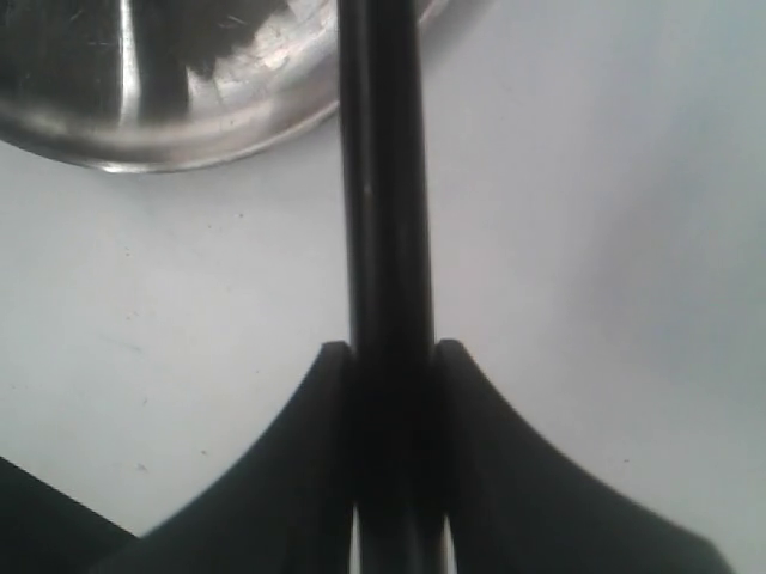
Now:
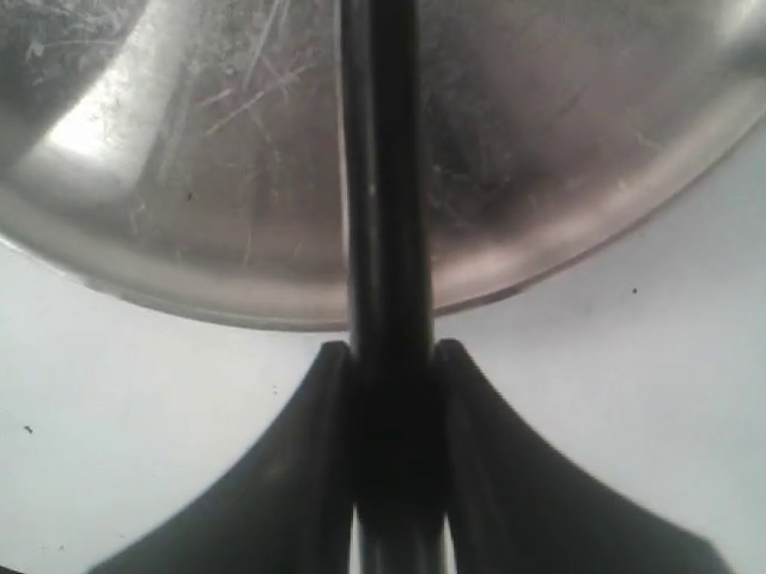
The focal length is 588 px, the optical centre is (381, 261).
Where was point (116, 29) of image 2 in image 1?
out of view
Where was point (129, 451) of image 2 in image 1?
[22, 301]
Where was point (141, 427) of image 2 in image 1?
[32, 280]
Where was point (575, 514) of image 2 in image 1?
on the gripper
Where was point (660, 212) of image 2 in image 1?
hidden
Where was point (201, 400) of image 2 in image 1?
[75, 257]
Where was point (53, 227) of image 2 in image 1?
out of view
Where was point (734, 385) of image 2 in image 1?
[479, 262]
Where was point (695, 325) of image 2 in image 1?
[443, 205]
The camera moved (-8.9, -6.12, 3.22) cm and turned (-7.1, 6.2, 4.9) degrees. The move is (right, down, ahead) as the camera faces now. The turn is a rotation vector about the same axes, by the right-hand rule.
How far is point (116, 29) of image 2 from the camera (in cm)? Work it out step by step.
In image 1: out of view, so can't triangulate
Depth by eye ≈ 14.2 cm
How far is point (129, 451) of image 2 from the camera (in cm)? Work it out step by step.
In image 1: (22, 301)
Lens distortion: small
Without the rotation = (22, 301) rotated by (7.1, -6.2, -4.9) degrees = (-68, 264)
Disparity in x = -68 - 129 = -197 px
Pixels from centre = -68 - 381 = -449 px
Depth = (focal length · move right - pixels from centre · move ahead) / disparity = (588 · (-8.9) - (-449) · 3.22) / (-197) = (-5233.2 - (-1445.78)) / (-197) = -3787.42 / (-197) = 19.2 cm
